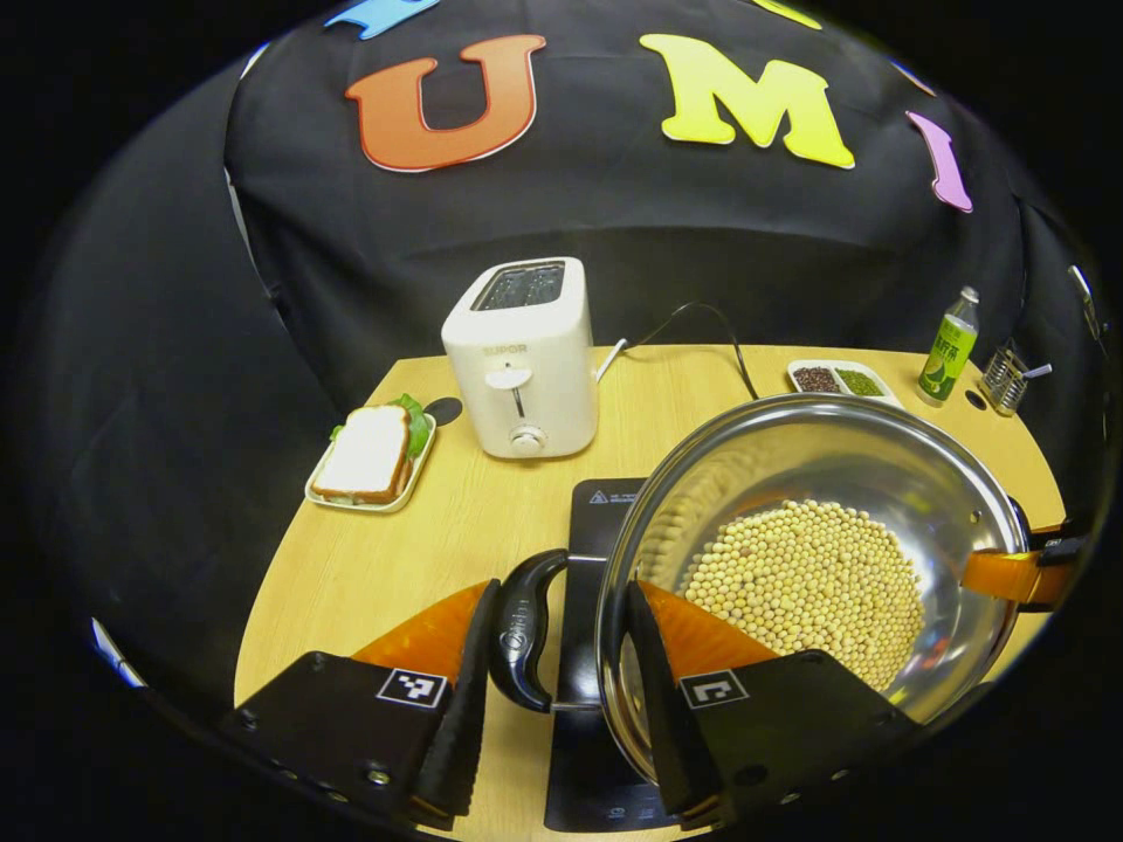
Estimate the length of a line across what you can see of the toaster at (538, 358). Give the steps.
Actual size ≈ 11.2 cm
Endpoints: (453, 368), (590, 353)
Apparent size = √((590 − 453)² + (368 − 353)²) = 138 px
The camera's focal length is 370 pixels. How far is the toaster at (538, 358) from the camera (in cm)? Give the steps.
Distance = focal length × actual size / apparent size = 370 × 11.2 / 138 = 30.0 cm
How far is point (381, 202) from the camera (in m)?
0.400
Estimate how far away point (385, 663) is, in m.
0.074
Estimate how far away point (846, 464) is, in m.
0.196
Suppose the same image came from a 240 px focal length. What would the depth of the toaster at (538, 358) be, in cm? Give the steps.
Distance = focal length × actual size / apparent size = 240 × 11.2 / 138 = 19.5 cm
